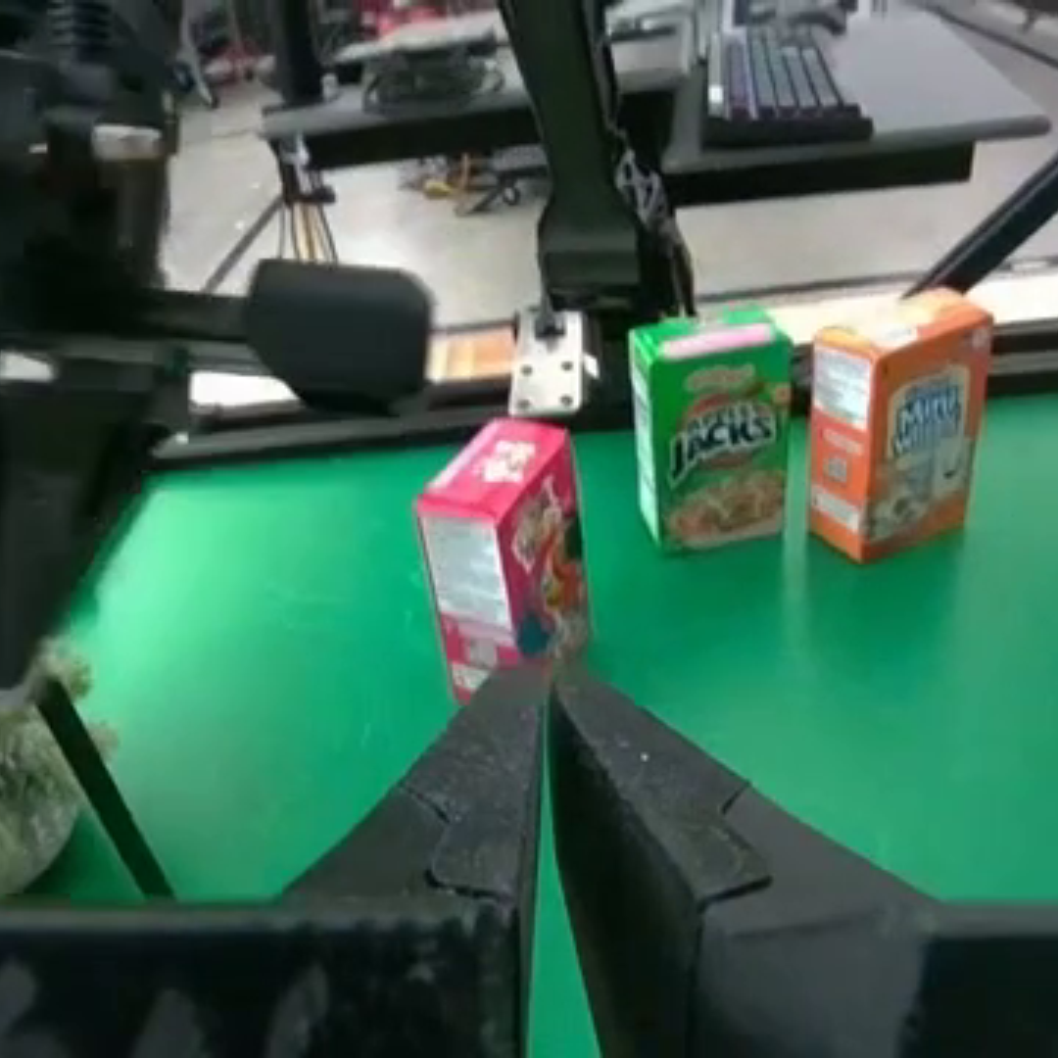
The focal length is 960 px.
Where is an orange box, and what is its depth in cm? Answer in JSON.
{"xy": [900, 365], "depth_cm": 44.2}
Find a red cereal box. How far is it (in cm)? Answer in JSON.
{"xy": [495, 512], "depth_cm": 38.3}
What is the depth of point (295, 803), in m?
0.432
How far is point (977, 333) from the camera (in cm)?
45.0
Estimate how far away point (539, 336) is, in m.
0.743
